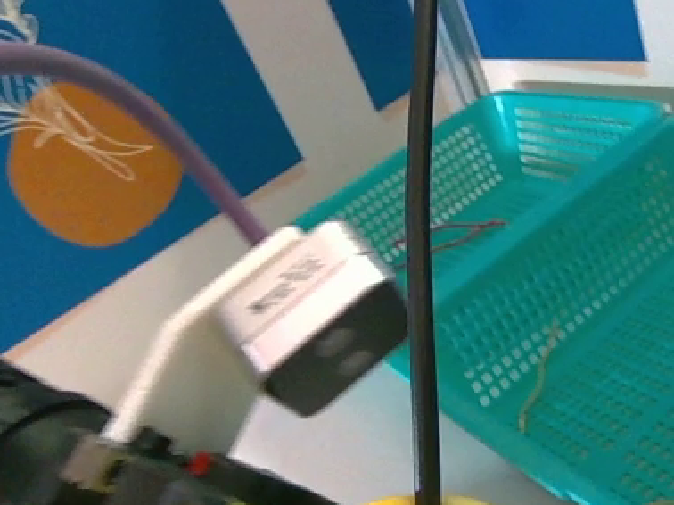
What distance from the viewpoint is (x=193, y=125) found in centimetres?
75.0

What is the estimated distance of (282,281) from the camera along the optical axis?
0.566 ft

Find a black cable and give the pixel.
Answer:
(421, 213)

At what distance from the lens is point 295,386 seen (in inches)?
6.85

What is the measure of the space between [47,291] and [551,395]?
1.624 ft

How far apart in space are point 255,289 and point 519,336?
39.4cm

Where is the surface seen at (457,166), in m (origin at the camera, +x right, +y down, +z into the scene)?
(0.138, -0.097, 0.793)

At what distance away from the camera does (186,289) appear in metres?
0.78

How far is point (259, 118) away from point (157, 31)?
132mm

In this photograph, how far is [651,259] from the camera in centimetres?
57.1

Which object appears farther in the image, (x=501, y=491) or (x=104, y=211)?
(x=104, y=211)

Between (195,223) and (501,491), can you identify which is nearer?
(501,491)

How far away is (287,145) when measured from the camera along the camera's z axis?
2.636ft

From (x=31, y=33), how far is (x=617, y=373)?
0.58 metres

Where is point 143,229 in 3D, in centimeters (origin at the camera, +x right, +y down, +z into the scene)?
(-19.6, -2.3, 74.9)

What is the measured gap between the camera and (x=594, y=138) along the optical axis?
683 millimetres

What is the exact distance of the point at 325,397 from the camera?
7.16 inches
